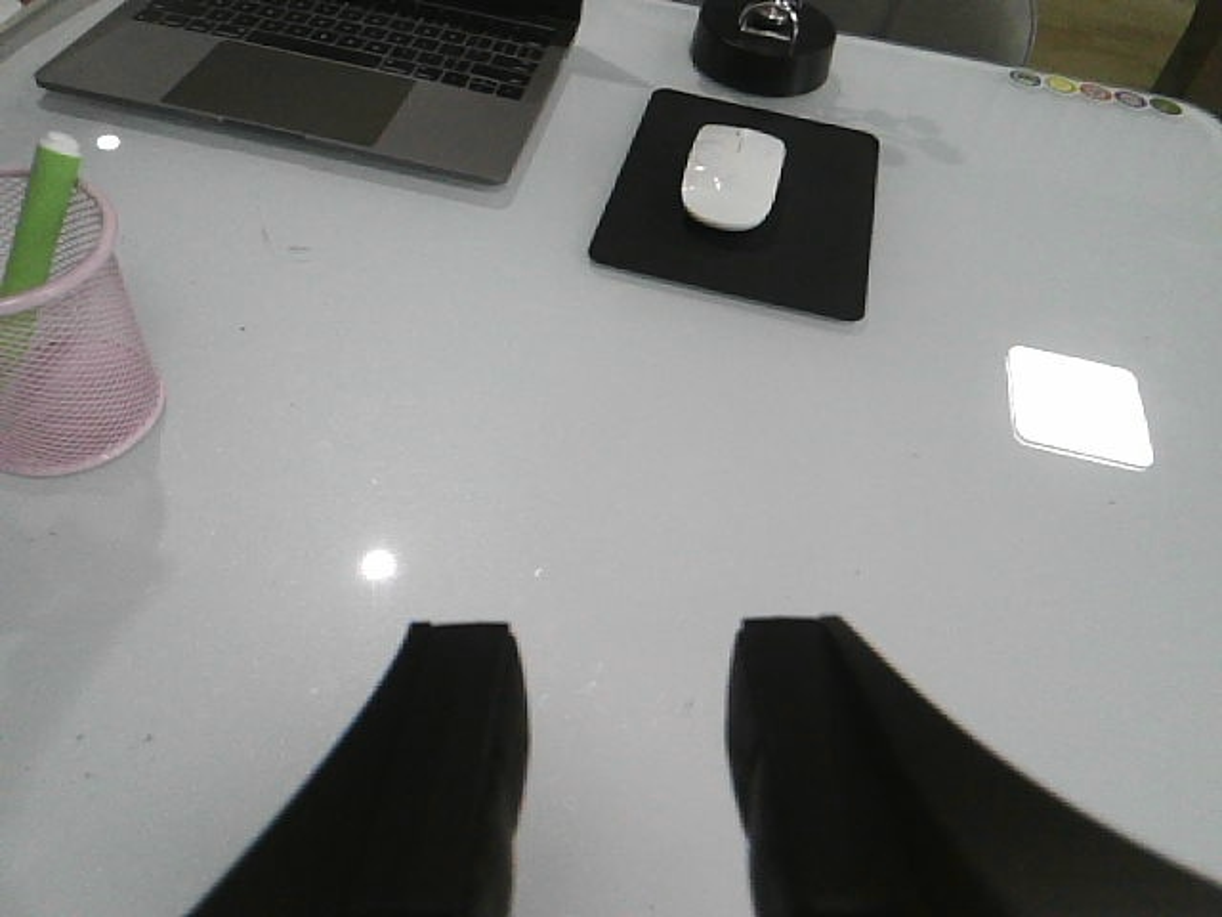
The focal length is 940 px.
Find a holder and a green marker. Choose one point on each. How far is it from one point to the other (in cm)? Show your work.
Holder: at (56, 352), depth ≈ 37.2 cm
Green marker: at (33, 213), depth ≈ 37.6 cm
Gap across the image ≈ 5.7 cm
Depth gap = 37.6 − 37.2 = 0.4 cm
Straight-line distance = √(gap across the image² + depth gap²) = √(5.7² + 0.4²) = 5.7 cm
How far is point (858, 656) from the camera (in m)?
0.10
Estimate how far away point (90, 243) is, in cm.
40.0
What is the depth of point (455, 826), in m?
0.07
